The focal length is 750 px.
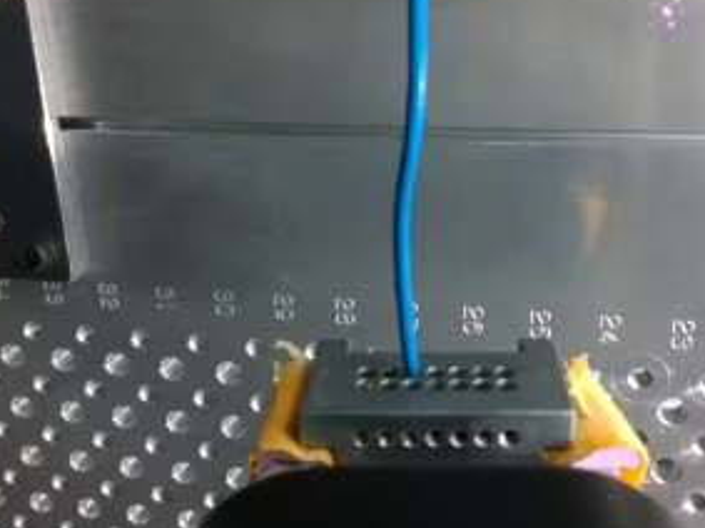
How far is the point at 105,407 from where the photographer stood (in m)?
0.270

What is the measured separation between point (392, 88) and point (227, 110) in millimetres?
50

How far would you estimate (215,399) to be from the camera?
0.256 m

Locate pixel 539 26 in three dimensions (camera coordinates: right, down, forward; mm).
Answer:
(48, -62, 193)

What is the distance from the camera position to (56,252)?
0.249 meters

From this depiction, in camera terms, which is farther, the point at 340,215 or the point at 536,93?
the point at 340,215

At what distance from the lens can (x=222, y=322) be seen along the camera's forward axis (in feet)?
0.810

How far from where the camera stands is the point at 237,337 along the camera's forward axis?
9.73 inches

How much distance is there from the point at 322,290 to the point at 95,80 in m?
0.091

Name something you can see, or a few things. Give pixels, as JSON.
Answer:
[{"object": "blue cable", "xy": [409, 188]}]

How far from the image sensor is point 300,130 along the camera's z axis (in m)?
0.220

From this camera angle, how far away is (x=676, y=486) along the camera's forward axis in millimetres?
220

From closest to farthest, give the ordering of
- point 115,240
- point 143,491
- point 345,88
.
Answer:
point 345,88
point 115,240
point 143,491

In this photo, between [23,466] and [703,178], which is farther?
[23,466]

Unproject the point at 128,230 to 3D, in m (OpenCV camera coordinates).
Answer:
(-0.070, -0.011, 0.246)

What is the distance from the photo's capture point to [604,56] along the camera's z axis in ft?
0.626

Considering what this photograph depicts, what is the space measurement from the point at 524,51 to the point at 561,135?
0.024 metres

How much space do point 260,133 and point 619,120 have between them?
0.101m
